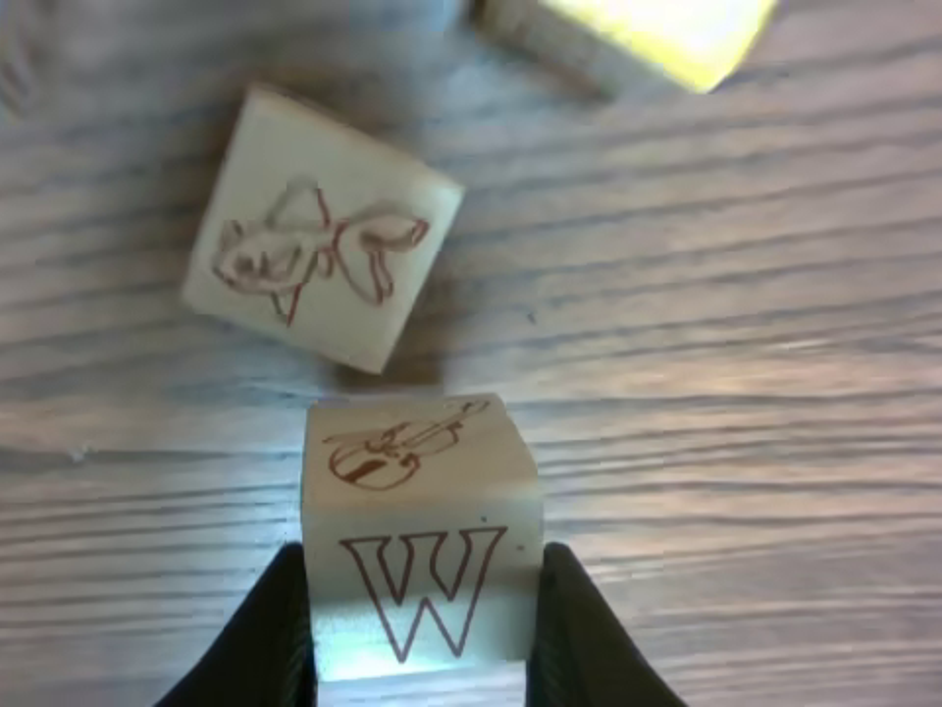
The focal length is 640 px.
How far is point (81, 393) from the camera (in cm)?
12.2
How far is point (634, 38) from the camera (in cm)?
8.2
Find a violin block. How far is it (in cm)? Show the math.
Location: (422, 499)
Endpoints: (305, 544), (540, 529)
Size in pixels = sqrt((540 - 305)^2 + (544 - 529)^2) = 235 px
Physical size: about 2.8 cm
Distance = focal length * physical size / size in pixels = 640 * 2.8 / 235 = 7.6 cm
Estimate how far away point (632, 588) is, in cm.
15.4
